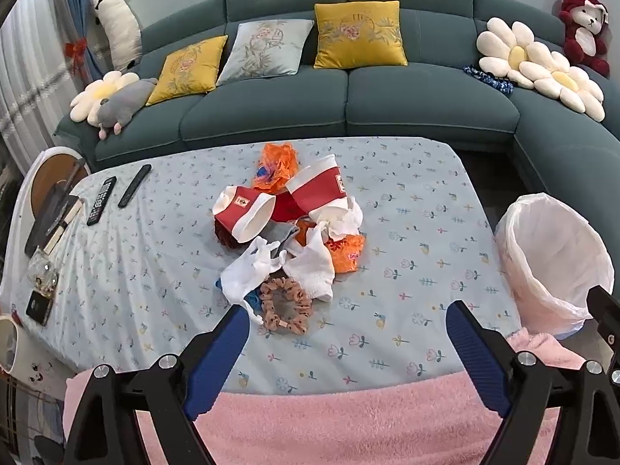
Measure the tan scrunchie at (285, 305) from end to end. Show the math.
Real size ≈ 7.3 cm
Edge pixels: (281, 274), (291, 332)
Apparent size = sqrt((291 - 281)^2 + (332 - 274)^2) = 59 px
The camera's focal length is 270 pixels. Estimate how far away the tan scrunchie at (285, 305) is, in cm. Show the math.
Distance = focal length * real size / apparent size = 270 * 7.3 / 59 = 33.4 cm
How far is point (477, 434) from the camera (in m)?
0.19
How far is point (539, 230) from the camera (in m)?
0.46
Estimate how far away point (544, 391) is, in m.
0.05
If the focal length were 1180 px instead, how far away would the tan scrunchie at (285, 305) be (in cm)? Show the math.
Distance = focal length * real size / apparent size = 1180 * 7.3 / 59 = 146.0 cm
